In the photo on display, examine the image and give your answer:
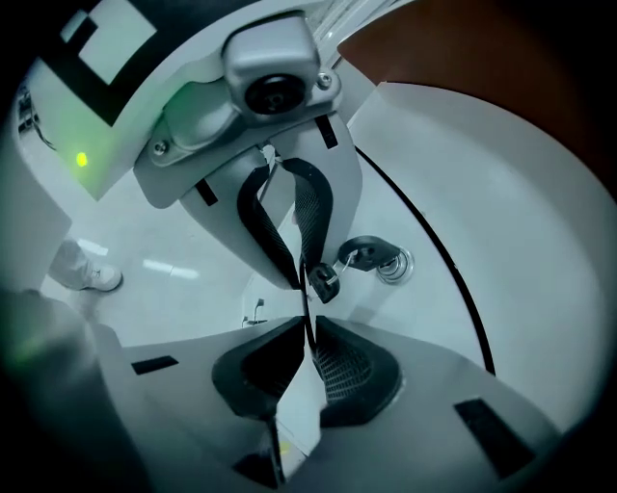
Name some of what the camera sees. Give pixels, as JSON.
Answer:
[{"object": "hanging key fob", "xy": [323, 281]}]

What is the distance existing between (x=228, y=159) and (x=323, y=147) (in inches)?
2.09

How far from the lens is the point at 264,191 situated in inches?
19.49

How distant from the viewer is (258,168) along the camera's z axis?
0.077 m

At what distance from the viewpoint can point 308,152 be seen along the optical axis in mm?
75

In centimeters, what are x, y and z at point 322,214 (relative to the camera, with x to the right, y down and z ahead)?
(0.9, -2.3, 10.2)

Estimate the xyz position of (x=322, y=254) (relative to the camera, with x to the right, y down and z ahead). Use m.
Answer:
(0.010, 0.006, 0.116)

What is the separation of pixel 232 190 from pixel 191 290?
0.635 m

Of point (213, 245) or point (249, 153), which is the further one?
point (213, 245)

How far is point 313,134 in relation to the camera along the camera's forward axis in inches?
2.75

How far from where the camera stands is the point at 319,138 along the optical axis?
0.236ft

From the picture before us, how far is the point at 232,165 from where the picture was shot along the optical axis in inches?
2.74

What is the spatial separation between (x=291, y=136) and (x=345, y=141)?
3.2cm

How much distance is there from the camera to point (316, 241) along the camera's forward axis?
0.364 feet

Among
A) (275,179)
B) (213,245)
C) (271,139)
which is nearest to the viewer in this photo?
(271,139)

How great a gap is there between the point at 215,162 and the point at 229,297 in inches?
23.42

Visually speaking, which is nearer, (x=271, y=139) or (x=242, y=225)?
(x=271, y=139)

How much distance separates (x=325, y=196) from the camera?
0.315ft
